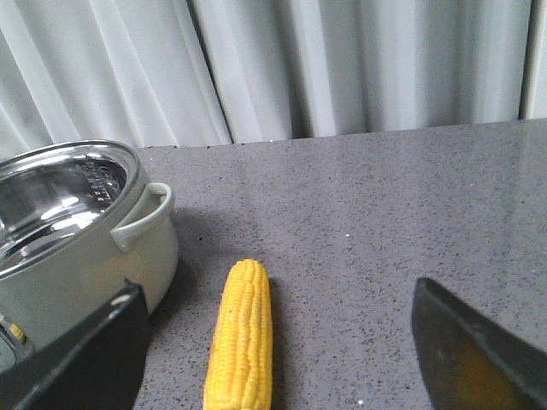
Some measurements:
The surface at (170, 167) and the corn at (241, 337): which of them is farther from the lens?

The surface at (170, 167)

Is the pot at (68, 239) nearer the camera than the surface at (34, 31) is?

Yes

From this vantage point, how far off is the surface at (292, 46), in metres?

0.663 metres

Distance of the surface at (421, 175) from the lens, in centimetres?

53.6 centimetres

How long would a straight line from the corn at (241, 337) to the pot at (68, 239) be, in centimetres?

15.2 centimetres

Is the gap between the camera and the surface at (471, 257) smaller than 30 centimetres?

No

